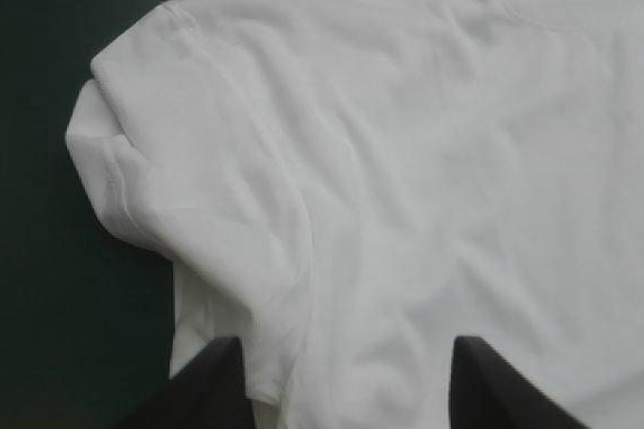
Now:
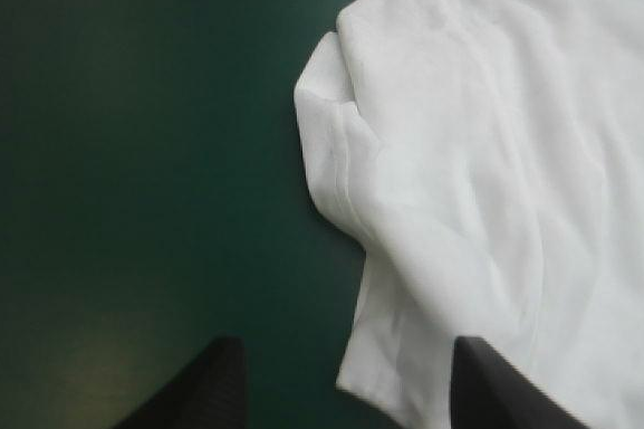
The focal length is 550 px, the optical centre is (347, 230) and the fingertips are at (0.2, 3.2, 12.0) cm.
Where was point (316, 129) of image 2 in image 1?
[91, 165]
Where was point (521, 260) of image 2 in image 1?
[292, 228]
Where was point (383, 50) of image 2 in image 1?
[138, 85]
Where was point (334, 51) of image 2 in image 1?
[95, 96]
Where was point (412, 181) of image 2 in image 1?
[185, 188]
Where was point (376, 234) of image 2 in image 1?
[162, 239]
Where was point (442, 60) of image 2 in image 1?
[193, 83]
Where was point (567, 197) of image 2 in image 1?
[322, 169]
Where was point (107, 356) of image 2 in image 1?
out of view
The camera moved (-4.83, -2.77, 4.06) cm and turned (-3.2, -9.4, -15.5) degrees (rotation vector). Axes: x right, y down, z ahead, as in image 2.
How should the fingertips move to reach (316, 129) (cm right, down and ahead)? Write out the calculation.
Match in image 1: (91, 165)
Lens distortion: small
With the camera's turn undone = (91, 165) rotated by (3.2, 9.4, 15.5) degrees = (220, 87)
Disparity in x = 220 - 316 = -96 px
Pixels from centre = 220 - 347 = -127 px
Depth = (focal length · move right - pixels from centre · move ahead) / disparity = (550 · (-4.83) - (-127) · 4.06) / (-96) = (-2656.5 - (-515.62)) / (-96) = -2140.88 / (-96) = 22.3 cm
Right of the camera = (x - centre x) · depth / focal length = (316 - 347) · 22.3 / 550 = -1.3 cm
Down from the camera = (y - centre y) · depth / focal length = (129 - 230) · 22.3 / 550 = -4.1 cm
Offset = (right, down, depth) - fingertips = (-1.3, -4.1, 22.3) - (0.2, 3.2, 12.0) = (-1.5, -7.3, 10.3) cm
If I closed now, would that point be between the fingertips? no
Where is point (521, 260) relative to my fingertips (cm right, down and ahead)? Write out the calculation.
Match in image 1: (292, 228)
Lens distortion: small
With the camera's turn undone = (292, 228) rotated by (3.2, 9.4, 15.5) degrees = (388, 195)
Disparity in x = 388 - 521 = -133 px
Pixels from centre = 388 - 347 = 41 px
Depth = (focal length · move right - pixels from centre · move ahead) / disparity = (550 · (-4.83) - 41 · 4.06) / (-133) = (-2656.5 - 166.46) / (-133) = -2822.96 / (-133) = 21.2 cm
Right of the camera = (x - centre x) · depth / focal length = (521 - 347) · 21.2 / 550 = 6.7 cm
Down from the camera = (y - centre y) · depth / focal length = (260 - 230) · 21.2 / 550 = 1.2 cm
Offset = (right, down, depth) - fingertips = (6.7, 1.2, 21.2) - (0.2, 3.2, 12.0) = (6.5, -2.0, 9.2) cm
If I closed now, would that point be between the fingertips? no
